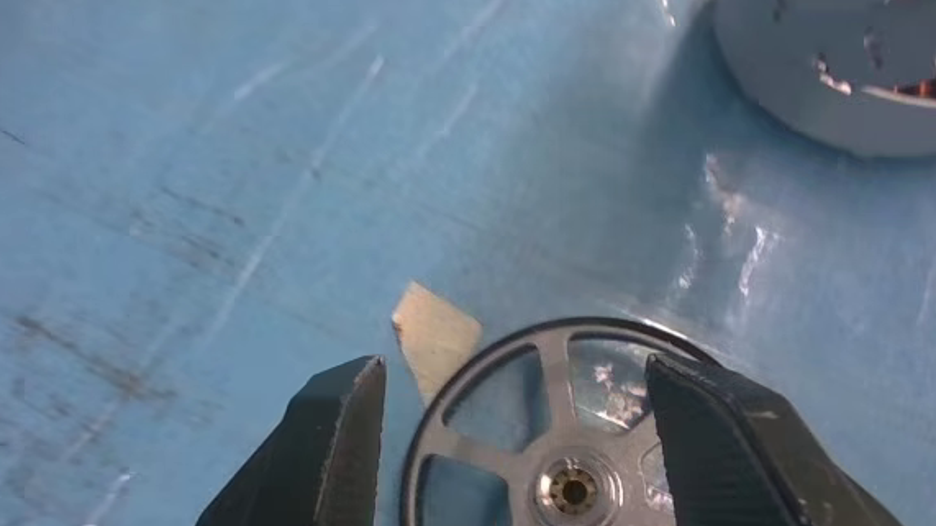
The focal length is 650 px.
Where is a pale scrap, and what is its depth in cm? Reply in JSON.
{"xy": [433, 331], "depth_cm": 18.3}
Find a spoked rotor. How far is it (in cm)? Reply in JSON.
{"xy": [571, 495], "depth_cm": 15.9}
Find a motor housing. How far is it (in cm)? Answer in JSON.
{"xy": [856, 36], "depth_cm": 14.0}
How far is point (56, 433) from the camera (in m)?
0.187
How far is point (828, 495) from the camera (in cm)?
6.6
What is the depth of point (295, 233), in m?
0.197
